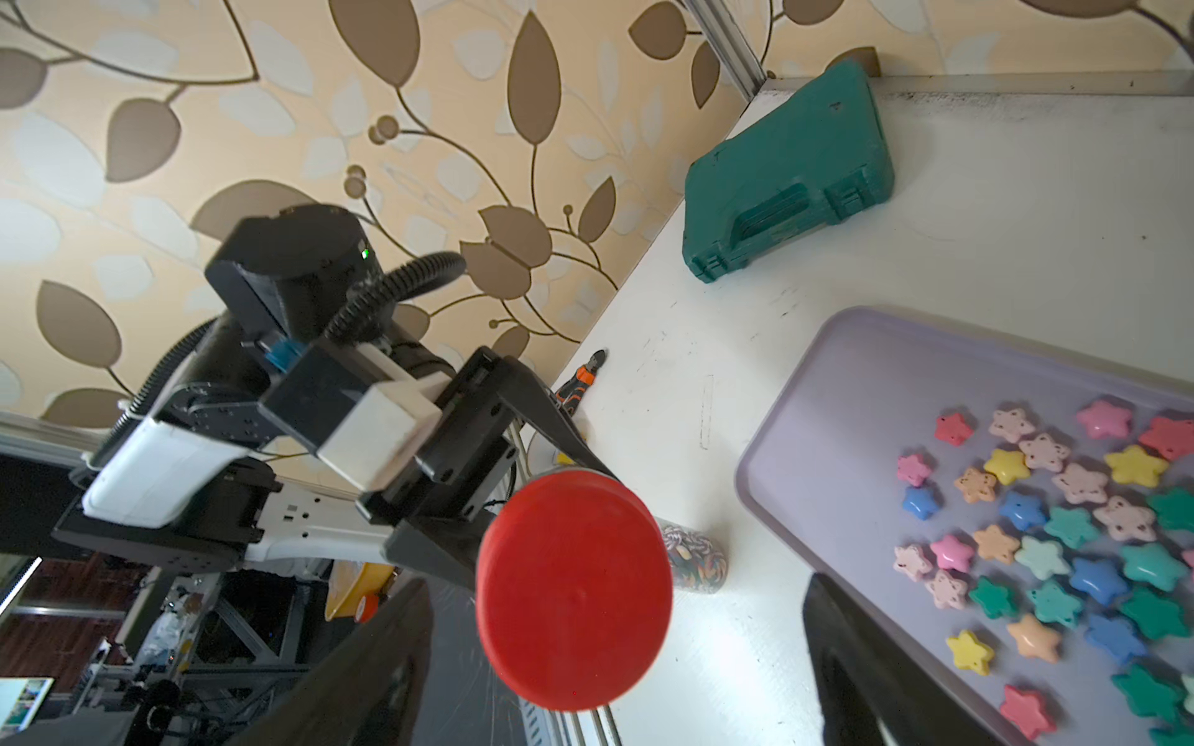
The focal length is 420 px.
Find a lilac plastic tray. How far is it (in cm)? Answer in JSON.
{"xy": [885, 371], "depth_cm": 37.4}
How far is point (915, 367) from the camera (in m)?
0.358
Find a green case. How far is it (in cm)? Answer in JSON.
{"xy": [802, 172], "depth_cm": 46.9}
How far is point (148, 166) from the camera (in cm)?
52.1
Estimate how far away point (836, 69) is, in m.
0.491
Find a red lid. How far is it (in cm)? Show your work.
Location: (574, 573)
Edges: (477, 590), (671, 590)
Span in pixels = 671 − 477 = 194 px
Physical span ≈ 6.1 cm
Distance = focal length × physical span / span in pixels = 420 × 6.1 / 194 = 13.2 cm
